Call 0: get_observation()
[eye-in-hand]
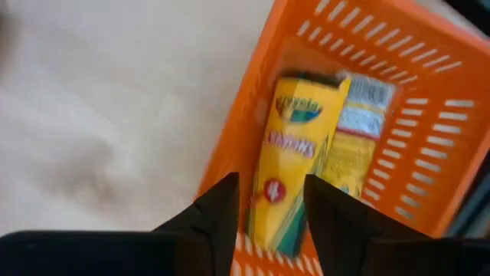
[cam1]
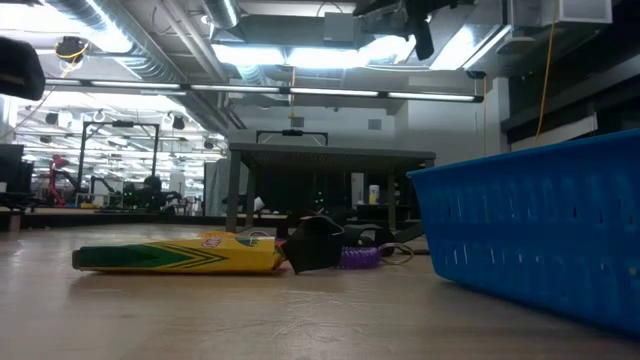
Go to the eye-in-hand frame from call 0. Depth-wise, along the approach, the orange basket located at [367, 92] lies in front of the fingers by 69 millimetres.
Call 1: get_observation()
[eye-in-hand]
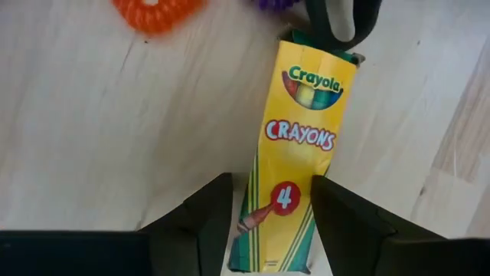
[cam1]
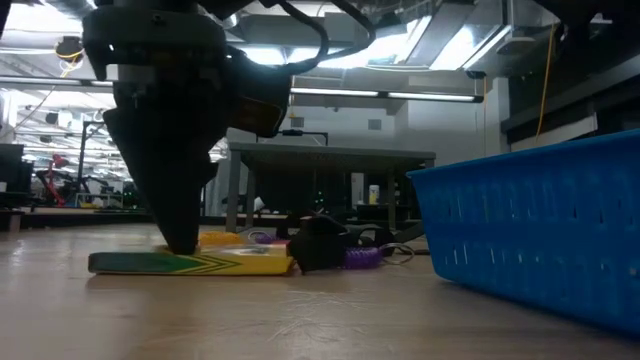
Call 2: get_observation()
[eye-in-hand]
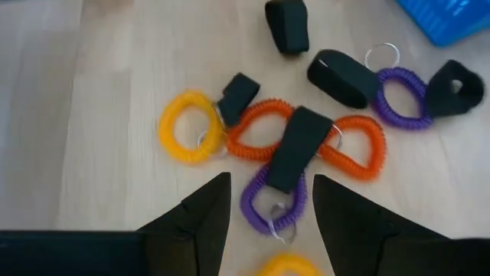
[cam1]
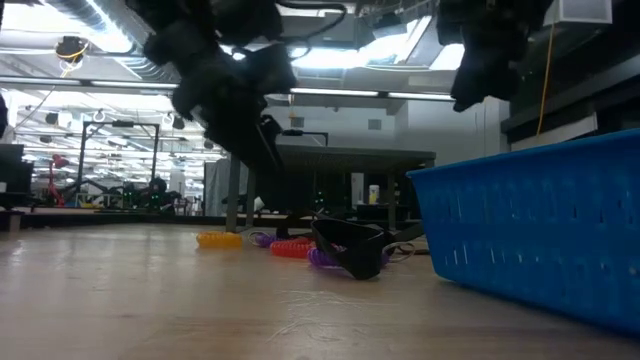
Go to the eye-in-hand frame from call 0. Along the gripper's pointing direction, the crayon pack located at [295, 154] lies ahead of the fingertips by 41 millimetres.
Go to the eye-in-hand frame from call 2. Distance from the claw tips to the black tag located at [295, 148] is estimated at 76 millimetres.
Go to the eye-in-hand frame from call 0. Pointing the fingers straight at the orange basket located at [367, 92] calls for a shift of 70 millimetres right and 31 millimetres up.
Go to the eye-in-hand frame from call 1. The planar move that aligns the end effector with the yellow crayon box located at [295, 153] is 10 millimetres right and 17 millimetres up.
